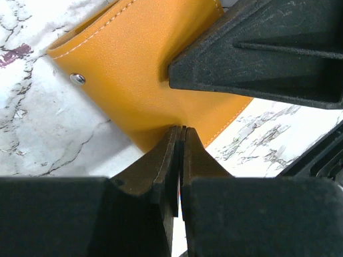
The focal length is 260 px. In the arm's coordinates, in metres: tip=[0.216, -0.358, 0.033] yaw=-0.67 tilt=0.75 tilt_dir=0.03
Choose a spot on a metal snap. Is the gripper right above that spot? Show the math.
Metal snap: at (77, 78)
Going straight down, the gripper lands at: (165, 120)
Offset right in the image: about -0.047 m
Offset up in the image: about 0.040 m
Image right, in the arm's axes = (cos(yaw), sin(yaw)) = (cos(-0.67), sin(-0.67)) = (0.784, -0.621)
Image up, in the arm's axes = (-sin(yaw), cos(yaw)) = (0.621, 0.784)
Move = offset right * image right + offset up * image up = -0.047 * (0.784, -0.621) + 0.040 * (0.621, 0.784) = (-0.012, 0.061) m
Target = tip + move = (0.216, -0.358) + (-0.012, 0.061) = (0.204, -0.297) m
Length of the move = sqrt((-0.012)^2 + 0.061^2) = 0.062 m
Lined up (within 0.02 m)? 0.062 >= 0.02, so no
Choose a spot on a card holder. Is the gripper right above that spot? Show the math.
Card holder: at (139, 62)
Going straight down, the gripper lands at: (165, 120)
Offset right in the image: about -0.021 m
Offset up in the image: about 0.044 m
Image right, in the arm's axes = (cos(yaw), sin(yaw)) = (cos(-0.67), sin(-0.67)) = (0.784, -0.621)
Image up, in the arm's axes = (-sin(yaw), cos(yaw)) = (0.621, 0.784)
Move = offset right * image right + offset up * image up = -0.021 * (0.784, -0.621) + 0.044 * (0.621, 0.784) = (0.011, 0.048) m
Target = tip + move = (0.216, -0.358) + (0.011, 0.048) = (0.227, -0.310) m
Length of the move = sqrt(0.011^2 + 0.048^2) = 0.049 m
Lined up (within 0.02 m)? 0.049 >= 0.02, so no
